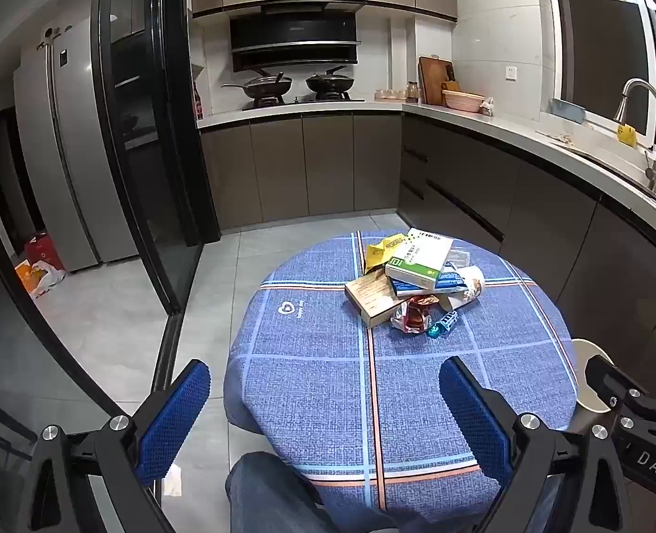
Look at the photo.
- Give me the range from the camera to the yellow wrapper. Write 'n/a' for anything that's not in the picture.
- 43.1cm
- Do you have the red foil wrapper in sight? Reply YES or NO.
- YES
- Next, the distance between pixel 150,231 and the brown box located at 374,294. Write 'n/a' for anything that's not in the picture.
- 101.0cm
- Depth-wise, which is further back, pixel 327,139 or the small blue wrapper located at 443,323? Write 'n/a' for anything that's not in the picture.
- pixel 327,139
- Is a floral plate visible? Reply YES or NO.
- NO
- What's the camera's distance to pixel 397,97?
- 184.4cm
